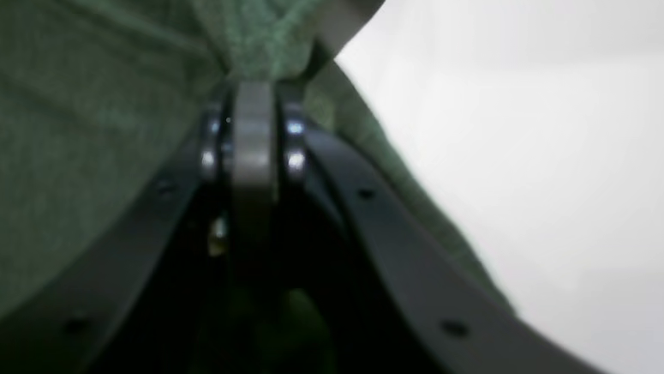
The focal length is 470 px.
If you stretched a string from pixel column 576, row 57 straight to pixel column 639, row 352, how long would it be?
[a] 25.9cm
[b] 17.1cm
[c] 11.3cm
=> [c]
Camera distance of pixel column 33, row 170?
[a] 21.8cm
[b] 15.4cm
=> [b]
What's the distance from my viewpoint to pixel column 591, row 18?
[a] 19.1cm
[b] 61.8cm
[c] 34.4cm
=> [a]
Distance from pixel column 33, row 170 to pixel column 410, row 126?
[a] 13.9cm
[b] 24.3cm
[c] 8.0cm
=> [a]
